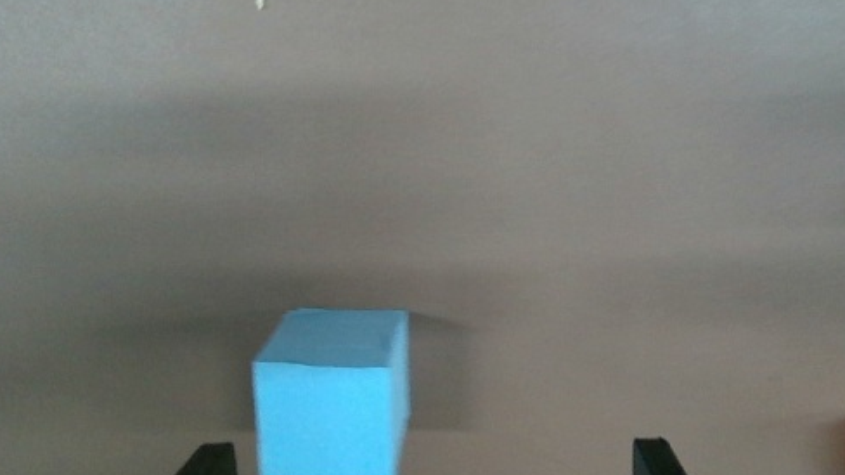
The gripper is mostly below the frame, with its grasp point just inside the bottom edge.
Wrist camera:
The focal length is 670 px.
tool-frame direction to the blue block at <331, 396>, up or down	Down.
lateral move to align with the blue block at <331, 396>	Left by 5.1 cm.
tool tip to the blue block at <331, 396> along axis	11.6 cm.
